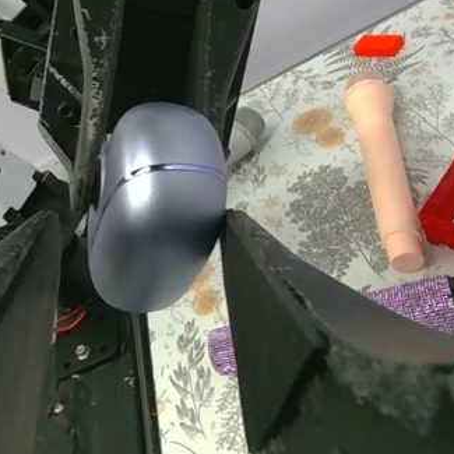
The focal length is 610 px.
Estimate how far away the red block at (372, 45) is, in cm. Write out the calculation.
Real size ≈ 5.3 cm
Endpoints: (354, 45), (403, 45)
Size in the image = 403 − 354 = 49 px
Distance from the camera = focal length × real size / size in the image = 610 × 5.3 / 49 = 66.0 cm
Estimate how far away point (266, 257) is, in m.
0.11
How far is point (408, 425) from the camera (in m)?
0.05
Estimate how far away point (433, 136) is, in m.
0.56
